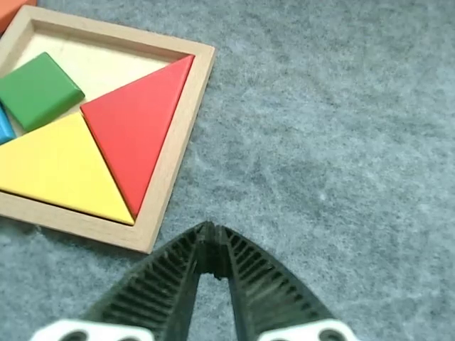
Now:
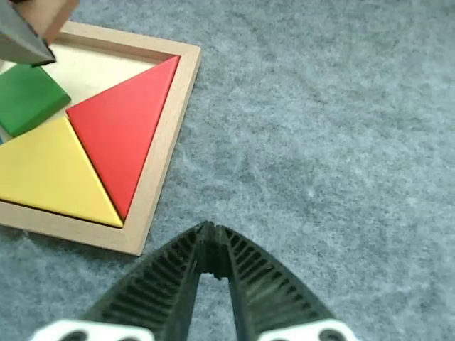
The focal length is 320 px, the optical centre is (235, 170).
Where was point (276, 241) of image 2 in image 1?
[287, 243]
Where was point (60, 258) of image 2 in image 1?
[71, 254]
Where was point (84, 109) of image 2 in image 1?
[98, 105]
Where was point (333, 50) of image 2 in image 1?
[347, 53]
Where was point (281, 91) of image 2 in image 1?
[294, 93]
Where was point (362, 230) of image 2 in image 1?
[373, 235]
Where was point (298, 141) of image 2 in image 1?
[311, 144]
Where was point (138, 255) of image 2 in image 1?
[149, 253]
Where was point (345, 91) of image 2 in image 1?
[359, 95]
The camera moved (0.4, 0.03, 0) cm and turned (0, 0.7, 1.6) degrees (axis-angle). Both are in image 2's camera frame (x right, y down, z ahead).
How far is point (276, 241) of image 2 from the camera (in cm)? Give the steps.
Match in image 1: (287, 243)
Lens distortion: small
With the camera's turn undone = (287, 243) rotated by (0, -0.7, -1.6) degrees = (285, 241)
Parallax in x = 285 − 276 = 9 px, too small to triangulate
Depth ≈ 15.6 cm
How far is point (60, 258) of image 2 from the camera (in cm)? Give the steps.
Match in image 1: (71, 254)
Lens distortion: small
With the camera's turn undone = (71, 254) rotated by (0, -0.7, -1.6) degrees = (68, 259)
Parallax in x = 68 − 60 = 8 px, too small to triangulate
Depth ≈ 14.9 cm
